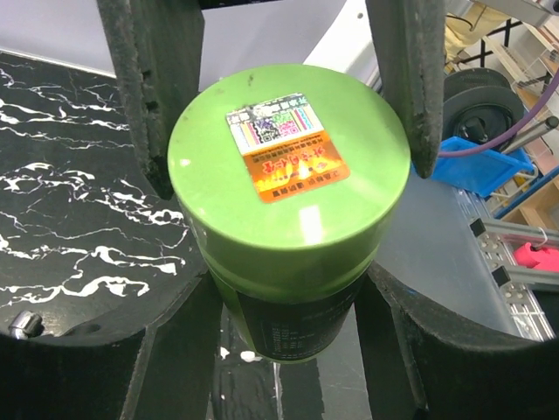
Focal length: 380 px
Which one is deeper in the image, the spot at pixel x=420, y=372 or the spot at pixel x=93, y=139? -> spot at pixel x=93, y=139
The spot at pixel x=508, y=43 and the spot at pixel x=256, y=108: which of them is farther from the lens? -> spot at pixel x=508, y=43
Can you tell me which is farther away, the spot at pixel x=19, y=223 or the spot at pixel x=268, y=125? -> spot at pixel x=19, y=223
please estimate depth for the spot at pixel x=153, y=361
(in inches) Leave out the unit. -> 2.9
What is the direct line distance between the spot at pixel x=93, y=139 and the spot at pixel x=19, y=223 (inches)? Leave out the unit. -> 6.4
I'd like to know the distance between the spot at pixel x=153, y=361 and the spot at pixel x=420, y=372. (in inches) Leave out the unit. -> 2.0
